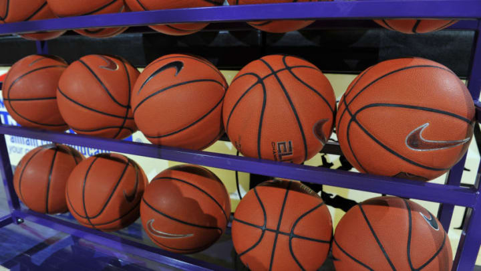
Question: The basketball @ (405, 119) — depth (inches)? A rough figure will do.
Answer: 23

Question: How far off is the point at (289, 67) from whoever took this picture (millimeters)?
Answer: 678

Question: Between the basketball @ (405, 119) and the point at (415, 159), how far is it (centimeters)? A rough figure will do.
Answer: 7

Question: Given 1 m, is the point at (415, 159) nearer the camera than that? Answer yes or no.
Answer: Yes

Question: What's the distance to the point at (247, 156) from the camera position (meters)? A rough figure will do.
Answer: 0.71

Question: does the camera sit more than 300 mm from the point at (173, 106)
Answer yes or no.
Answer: Yes

